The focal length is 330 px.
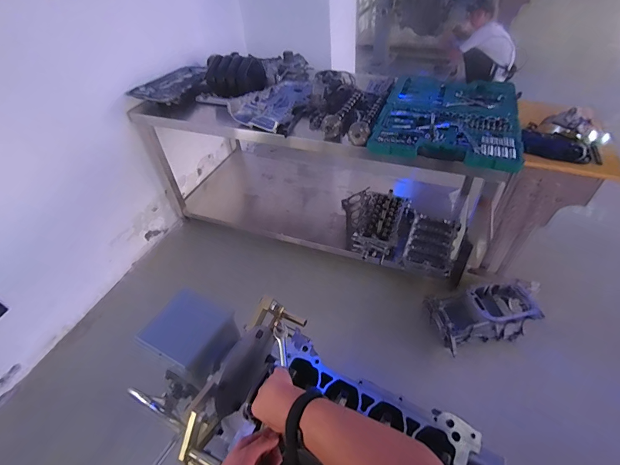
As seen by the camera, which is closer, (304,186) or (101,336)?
(101,336)

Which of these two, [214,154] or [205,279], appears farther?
[214,154]

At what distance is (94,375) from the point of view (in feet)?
5.518

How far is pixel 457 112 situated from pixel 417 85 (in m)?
0.309

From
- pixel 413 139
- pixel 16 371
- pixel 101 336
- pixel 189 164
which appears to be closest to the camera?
pixel 413 139

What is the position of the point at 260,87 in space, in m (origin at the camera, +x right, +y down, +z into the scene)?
(-0.244, -0.727, 1.656)

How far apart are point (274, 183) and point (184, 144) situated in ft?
1.977

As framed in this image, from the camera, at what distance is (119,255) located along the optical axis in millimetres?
1845

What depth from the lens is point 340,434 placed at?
0.357 m

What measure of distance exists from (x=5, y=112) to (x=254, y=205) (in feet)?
4.061

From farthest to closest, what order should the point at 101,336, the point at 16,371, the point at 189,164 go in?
the point at 189,164, the point at 101,336, the point at 16,371

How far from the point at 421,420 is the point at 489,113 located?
1219 millimetres

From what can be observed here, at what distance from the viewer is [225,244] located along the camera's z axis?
6.456ft

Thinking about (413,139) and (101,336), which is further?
(101,336)

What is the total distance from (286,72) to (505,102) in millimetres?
1028

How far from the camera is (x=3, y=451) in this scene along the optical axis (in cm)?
146.4

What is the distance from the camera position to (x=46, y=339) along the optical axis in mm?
1566

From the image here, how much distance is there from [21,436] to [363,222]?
5.947 ft

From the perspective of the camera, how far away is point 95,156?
1.719 metres

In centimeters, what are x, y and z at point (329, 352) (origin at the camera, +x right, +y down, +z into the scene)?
(10.4, 62.5, 175.0)

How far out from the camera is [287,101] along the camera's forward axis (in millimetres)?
1544

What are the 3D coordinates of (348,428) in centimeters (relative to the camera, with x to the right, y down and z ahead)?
(4.1, 20.7, 35.6)

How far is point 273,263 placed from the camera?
6.381ft
